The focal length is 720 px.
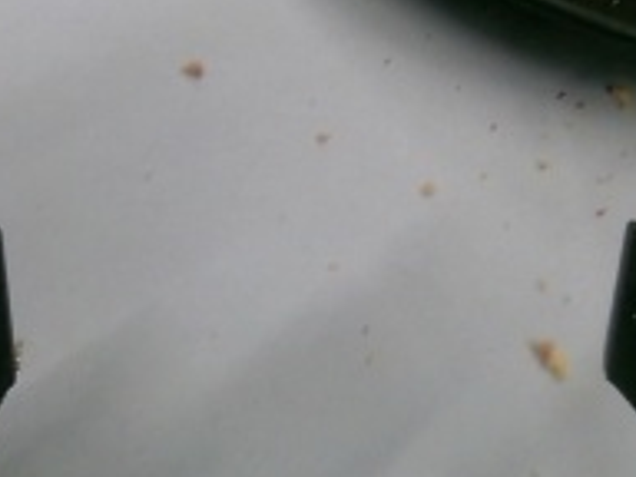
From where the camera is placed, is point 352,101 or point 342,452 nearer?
point 342,452

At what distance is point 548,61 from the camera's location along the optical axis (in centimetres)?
17.5

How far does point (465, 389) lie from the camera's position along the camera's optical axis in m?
0.13

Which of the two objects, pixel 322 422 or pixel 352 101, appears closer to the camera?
pixel 322 422

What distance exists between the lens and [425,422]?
126 millimetres

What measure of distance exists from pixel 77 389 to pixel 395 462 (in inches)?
2.13

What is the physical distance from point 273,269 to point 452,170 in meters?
0.05

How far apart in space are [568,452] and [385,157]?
65 mm

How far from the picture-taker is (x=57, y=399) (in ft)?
0.38

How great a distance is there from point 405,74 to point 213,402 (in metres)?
0.09

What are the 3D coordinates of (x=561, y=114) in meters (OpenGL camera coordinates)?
(0.054, 0.028, -0.167)

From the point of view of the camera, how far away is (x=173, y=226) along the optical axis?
13.5cm

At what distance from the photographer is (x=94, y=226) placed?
13.2 cm

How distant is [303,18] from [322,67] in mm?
16

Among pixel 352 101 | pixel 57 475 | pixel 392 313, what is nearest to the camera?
pixel 57 475

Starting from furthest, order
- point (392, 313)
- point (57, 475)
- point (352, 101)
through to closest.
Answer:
point (352, 101), point (392, 313), point (57, 475)

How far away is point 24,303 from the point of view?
123 millimetres

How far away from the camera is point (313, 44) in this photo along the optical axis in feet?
0.54

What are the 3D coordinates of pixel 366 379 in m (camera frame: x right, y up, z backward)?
(0.008, -0.024, -0.127)

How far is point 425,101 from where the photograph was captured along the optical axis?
16.2 centimetres

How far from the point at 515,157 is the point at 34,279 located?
0.10m

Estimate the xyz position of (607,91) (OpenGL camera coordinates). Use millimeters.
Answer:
(66, 34, -173)

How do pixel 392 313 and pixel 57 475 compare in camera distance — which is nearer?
pixel 57 475
